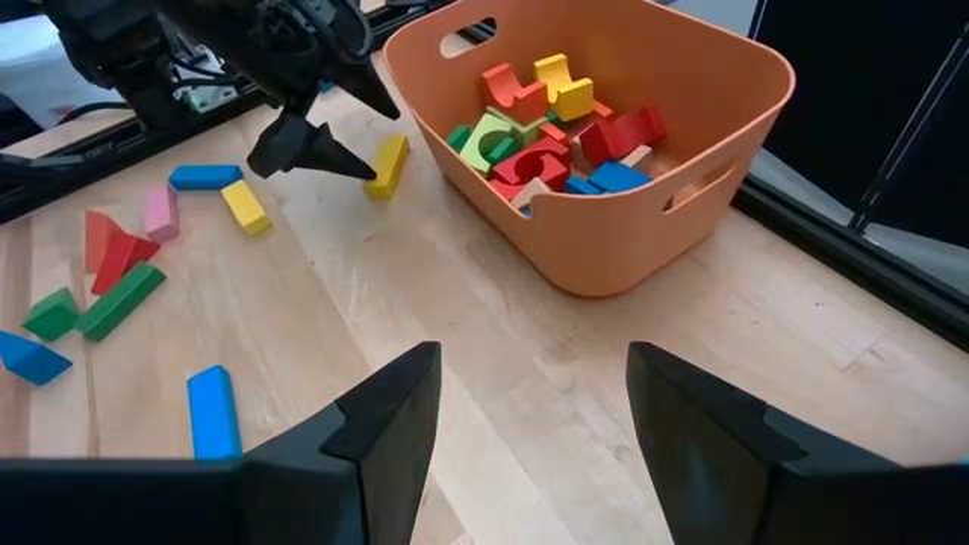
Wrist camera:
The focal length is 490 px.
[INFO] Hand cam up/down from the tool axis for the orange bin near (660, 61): up
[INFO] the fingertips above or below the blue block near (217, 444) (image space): above
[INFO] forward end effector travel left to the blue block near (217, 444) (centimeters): 15.9
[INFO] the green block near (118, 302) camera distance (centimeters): 41.0
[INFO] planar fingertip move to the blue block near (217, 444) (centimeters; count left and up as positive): (18.5, -15.7)
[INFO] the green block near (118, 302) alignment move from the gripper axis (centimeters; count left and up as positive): (32.3, -11.0)
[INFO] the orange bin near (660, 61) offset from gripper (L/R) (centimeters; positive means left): -12.3
